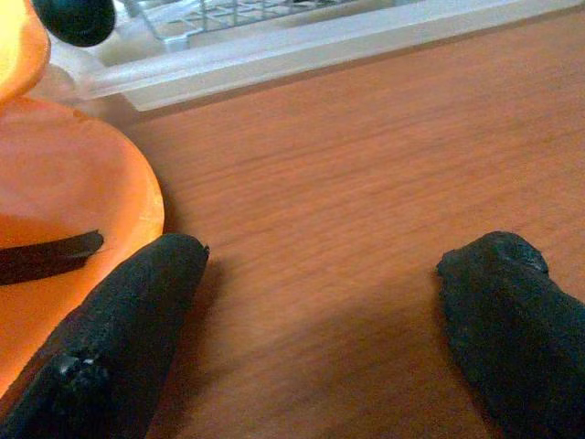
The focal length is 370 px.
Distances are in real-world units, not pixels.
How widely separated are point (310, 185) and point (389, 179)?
32 millimetres

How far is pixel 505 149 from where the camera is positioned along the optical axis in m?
0.157

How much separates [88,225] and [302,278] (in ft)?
0.260

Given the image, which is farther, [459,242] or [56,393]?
[459,242]

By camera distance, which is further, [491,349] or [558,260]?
[558,260]

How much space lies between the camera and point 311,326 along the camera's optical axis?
0.340 feet

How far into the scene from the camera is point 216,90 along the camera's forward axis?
0.220 meters

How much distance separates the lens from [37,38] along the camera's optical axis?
0.402 feet

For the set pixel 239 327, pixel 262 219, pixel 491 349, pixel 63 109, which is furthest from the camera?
pixel 63 109

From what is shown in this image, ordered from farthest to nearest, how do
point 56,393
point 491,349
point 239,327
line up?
point 239,327 > point 491,349 > point 56,393

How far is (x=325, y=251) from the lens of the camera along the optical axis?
0.123m

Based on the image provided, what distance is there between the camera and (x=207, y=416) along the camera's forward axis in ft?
0.289

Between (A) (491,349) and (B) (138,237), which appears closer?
(A) (491,349)

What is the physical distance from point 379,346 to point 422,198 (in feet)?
0.205

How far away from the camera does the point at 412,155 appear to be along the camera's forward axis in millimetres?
159

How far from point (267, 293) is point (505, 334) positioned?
6.5cm

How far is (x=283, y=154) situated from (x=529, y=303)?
0.119m

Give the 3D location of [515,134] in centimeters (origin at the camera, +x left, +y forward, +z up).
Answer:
(-10.1, 16.5, 3.6)

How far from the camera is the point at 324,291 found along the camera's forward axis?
0.367 feet

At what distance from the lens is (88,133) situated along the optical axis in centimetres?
15.2

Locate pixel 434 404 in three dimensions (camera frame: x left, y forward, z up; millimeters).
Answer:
(-34, 87, -45)

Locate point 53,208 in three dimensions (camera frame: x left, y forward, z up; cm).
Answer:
(8.9, 13.7, 0.2)

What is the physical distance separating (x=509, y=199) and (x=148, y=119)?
17.9 cm
